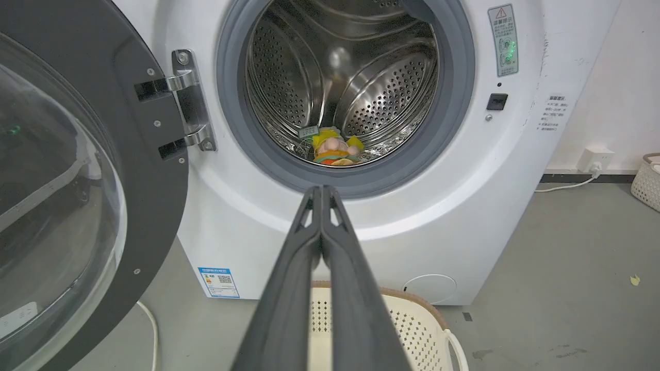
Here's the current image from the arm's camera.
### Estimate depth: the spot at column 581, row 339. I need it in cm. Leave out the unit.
51

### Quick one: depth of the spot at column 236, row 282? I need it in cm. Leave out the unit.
54

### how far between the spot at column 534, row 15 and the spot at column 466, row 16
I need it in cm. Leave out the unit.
7

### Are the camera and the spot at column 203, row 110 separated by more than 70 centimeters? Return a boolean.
false

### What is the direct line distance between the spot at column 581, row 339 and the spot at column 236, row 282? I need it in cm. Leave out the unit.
76

